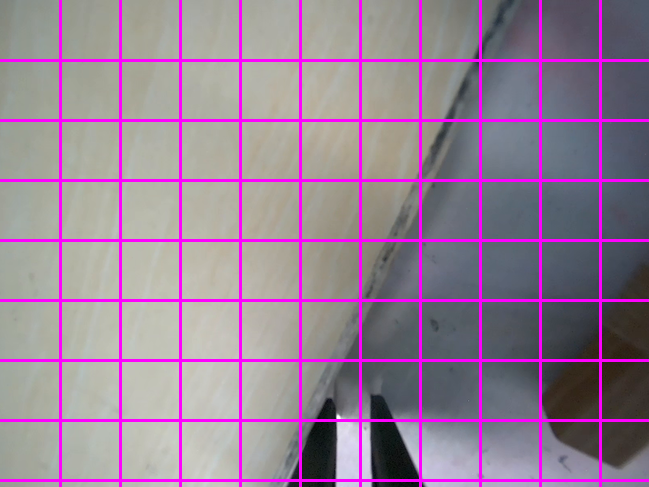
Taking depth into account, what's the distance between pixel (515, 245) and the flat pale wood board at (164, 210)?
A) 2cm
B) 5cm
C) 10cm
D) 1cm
C)
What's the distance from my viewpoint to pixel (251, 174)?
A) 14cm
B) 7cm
B)
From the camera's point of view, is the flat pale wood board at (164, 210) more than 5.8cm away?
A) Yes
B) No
A)
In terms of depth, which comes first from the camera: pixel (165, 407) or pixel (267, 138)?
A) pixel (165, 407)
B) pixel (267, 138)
B)
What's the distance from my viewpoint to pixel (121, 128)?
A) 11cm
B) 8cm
B)
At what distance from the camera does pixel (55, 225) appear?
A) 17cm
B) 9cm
B)
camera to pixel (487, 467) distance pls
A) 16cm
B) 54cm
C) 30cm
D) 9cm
D)
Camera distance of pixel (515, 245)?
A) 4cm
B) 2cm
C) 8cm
C)
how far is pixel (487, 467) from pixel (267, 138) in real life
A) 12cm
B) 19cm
A)
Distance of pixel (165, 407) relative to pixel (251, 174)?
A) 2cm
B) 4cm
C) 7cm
C)
